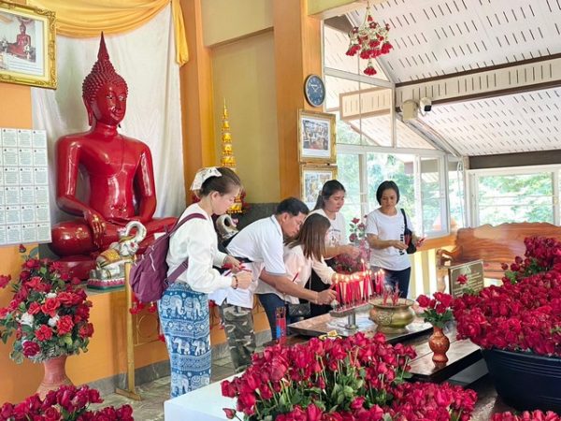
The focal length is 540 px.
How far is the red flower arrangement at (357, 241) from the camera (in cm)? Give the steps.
Endpoints: (363, 221), (339, 272)
Actual size ≈ 36.0 cm
Apparent size = √((363 - 339)² + (272 - 221)²) = 56 px
Depth = focal length × actual size / apparent size = 540 × 36.0 / 56 = 347.1 cm
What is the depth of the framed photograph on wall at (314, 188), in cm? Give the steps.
Endpoints: (312, 163), (312, 210)
Actual size ≈ 36.0 cm
Apparent size = 210 - 163 = 47 px
Depth = focal length × actual size / apparent size = 540 × 36.0 / 47 = 413.6 cm
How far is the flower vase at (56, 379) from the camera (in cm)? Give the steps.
Endpoints: (66, 356), (40, 397)
Actual size ≈ 26.4 cm
Apparent size = √((66 - 40)² + (397 - 356)²) = 49 px
Depth = focal length × actual size / apparent size = 540 × 26.4 / 49 = 290.9 cm
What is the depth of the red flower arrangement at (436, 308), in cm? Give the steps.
Endpoints: (416, 301), (453, 301)
Actual size ≈ 11.9 cm
Apparent size = 453 - 416 = 37 px
Depth = focal length × actual size / apparent size = 540 × 11.9 / 37 = 173.7 cm
